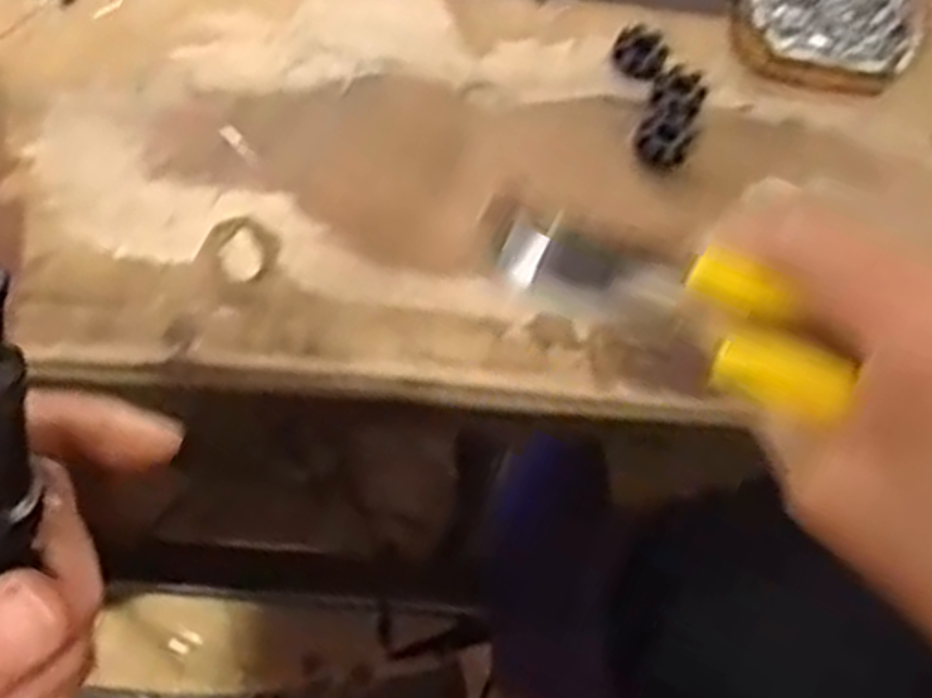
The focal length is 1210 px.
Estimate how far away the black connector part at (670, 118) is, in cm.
42.7
